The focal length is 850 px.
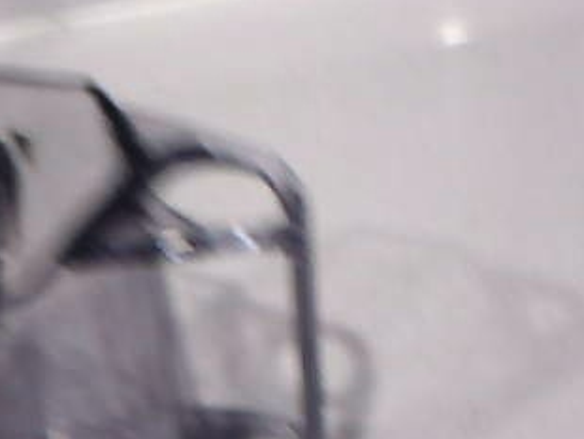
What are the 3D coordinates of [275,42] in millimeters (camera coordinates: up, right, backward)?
(81, -7, -388)

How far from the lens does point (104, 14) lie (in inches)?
17.15

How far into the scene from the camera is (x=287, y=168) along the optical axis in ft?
0.983

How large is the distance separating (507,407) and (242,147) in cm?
14.7

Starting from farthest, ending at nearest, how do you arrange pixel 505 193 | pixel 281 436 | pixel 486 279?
pixel 505 193 → pixel 486 279 → pixel 281 436

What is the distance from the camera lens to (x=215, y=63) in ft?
1.249

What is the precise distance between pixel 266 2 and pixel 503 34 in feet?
0.400

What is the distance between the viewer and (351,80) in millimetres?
352

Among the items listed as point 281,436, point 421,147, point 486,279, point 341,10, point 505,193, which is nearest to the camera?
point 281,436

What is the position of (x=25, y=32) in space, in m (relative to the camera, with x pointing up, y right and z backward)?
(0.097, -0.139, -0.434)

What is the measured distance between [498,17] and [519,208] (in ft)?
0.432

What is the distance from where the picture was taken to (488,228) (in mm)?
270

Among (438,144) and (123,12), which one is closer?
(438,144)

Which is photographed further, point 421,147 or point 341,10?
point 341,10

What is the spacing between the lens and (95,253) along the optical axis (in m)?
0.126

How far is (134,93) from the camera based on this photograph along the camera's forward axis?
36.9 centimetres

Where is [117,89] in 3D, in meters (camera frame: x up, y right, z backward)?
(0.058, -0.077, -0.374)

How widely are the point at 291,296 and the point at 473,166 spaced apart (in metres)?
0.083

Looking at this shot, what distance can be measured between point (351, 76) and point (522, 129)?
0.078m

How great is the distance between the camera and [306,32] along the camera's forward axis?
0.392 m

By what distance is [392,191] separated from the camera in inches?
11.46

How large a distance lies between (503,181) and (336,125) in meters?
0.070
